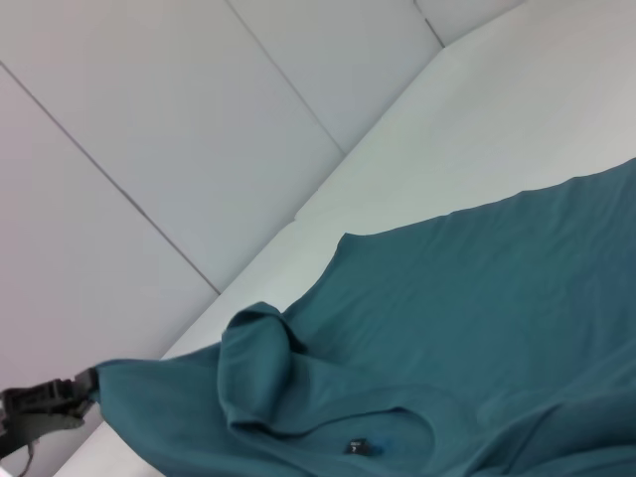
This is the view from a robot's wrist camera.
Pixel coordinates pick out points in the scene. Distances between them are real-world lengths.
Distance of pixel <450, 190> relative to pixel <111, 224>?
Answer:
54.2 cm
depth from camera for pixel <111, 224>
Answer:
94.8 cm
How far away from the viewer does pixel <440, 324> sit?
Answer:
48.2 cm
